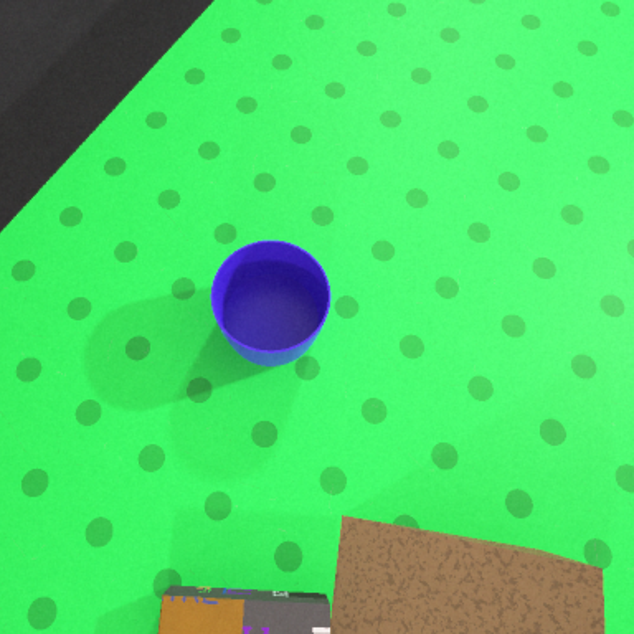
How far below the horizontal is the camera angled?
72 deg
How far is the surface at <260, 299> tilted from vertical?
90 deg
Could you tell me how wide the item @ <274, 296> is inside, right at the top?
2.8 in
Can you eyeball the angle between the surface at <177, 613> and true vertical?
90 deg
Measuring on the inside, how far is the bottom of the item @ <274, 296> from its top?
1.8 in
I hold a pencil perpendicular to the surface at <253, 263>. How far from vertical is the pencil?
87 deg
